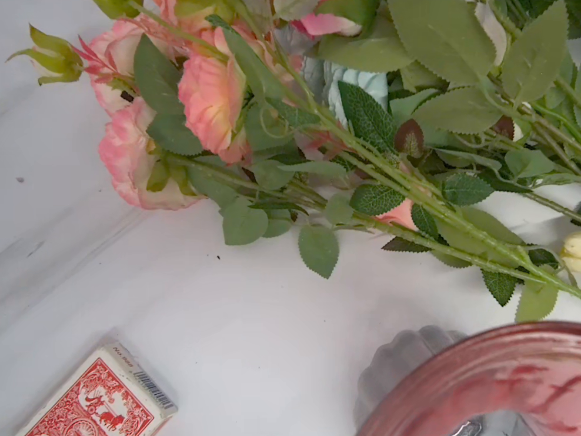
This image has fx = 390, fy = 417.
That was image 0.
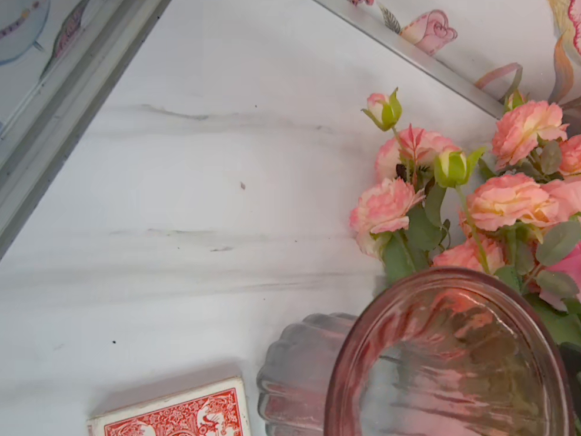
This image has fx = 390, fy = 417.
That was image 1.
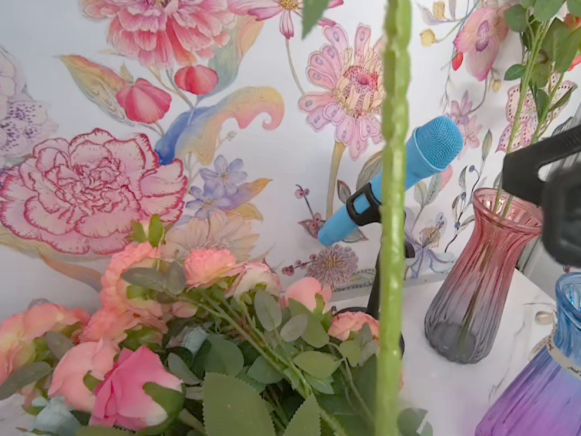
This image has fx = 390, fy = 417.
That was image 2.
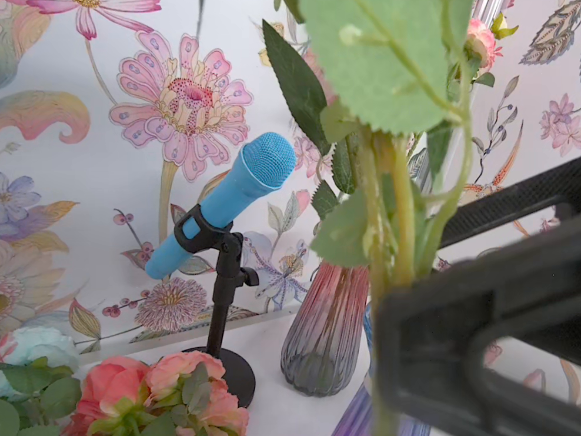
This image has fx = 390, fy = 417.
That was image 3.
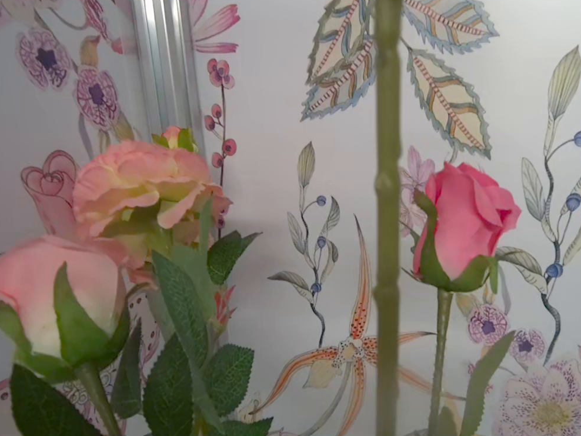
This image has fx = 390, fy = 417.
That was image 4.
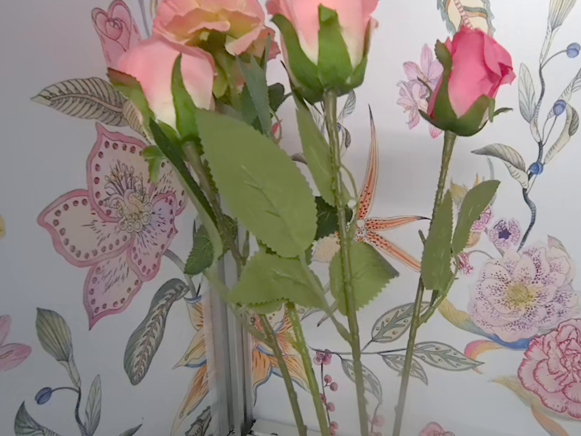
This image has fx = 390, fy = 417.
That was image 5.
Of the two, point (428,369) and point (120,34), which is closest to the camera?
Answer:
Going with point (120,34).
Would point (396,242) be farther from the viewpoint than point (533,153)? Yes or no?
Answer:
yes
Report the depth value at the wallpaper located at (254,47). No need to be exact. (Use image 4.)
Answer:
About 386 mm from the camera.
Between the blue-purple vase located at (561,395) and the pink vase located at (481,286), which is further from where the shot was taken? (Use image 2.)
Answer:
I think the pink vase.
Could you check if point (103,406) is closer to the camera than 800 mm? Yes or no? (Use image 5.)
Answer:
yes
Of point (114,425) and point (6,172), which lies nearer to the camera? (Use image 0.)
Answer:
It looks like point (114,425) is nearer.
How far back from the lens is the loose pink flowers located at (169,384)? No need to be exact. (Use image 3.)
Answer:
The loose pink flowers located at (169,384) sit about 405 mm away.
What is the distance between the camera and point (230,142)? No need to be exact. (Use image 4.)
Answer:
411 mm.
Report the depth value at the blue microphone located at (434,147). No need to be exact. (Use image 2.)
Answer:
Somewhere near 366 mm.
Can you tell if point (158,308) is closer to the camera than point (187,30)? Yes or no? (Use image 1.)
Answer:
yes
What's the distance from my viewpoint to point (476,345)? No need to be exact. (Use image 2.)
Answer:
That's 487 mm.
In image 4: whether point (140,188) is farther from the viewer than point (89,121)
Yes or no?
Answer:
no
